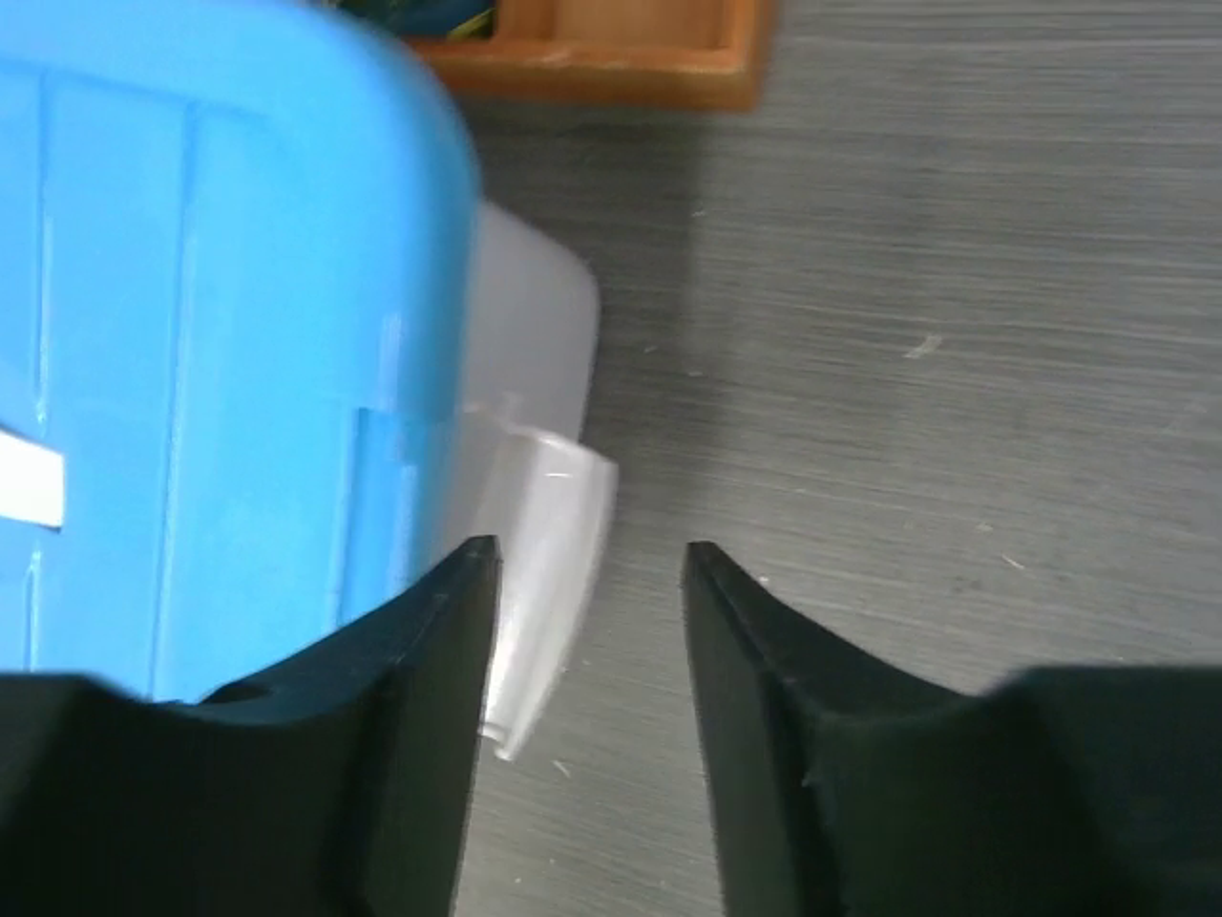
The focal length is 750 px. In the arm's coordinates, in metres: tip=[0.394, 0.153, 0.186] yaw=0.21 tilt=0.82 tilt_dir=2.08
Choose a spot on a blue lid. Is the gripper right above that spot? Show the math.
Blue lid: at (239, 180)
Where the gripper would land: (721, 469)
Error right in the picture: about -0.074 m
Error up in the picture: about 0.077 m
Picture right, in the arm's axes = (cos(yaw), sin(yaw)) = (cos(0.21), sin(0.21)) = (0.978, 0.208)
Picture up, in the arm's axes = (-sin(yaw), cos(yaw)) = (-0.208, 0.978)
Move = error right * picture right + error up * picture up = -0.074 * (0.978, 0.208) + 0.077 * (-0.208, 0.978) = (-0.088, 0.060) m
Goal = tip + move = (0.394, 0.153) + (-0.088, 0.060) = (0.306, 0.213) m
Distance to move = sqrt((-0.088)^2 + 0.060^2) = 0.107 m
Lined up (within 0.02 m)? 0.107 >= 0.02, so no
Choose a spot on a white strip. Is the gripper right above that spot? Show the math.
White strip: at (31, 469)
Where the gripper would land: (721, 469)
Error right in the picture: about -0.148 m
Error up in the picture: about 0.013 m
Picture right, in the arm's axes = (cos(yaw), sin(yaw)) = (cos(0.21), sin(0.21)) = (0.978, 0.208)
Picture up, in the arm's axes = (-sin(yaw), cos(yaw)) = (-0.208, 0.978)
Move = error right * picture right + error up * picture up = -0.148 * (0.978, 0.208) + 0.013 * (-0.208, 0.978) = (-0.147, -0.018) m
Goal = tip + move = (0.394, 0.153) + (-0.147, -0.018) = (0.247, 0.135) m
Distance to move = sqrt((-0.147)^2 + (-0.018)^2) = 0.148 m
Lined up (within 0.02 m)? 0.148 >= 0.02, so no
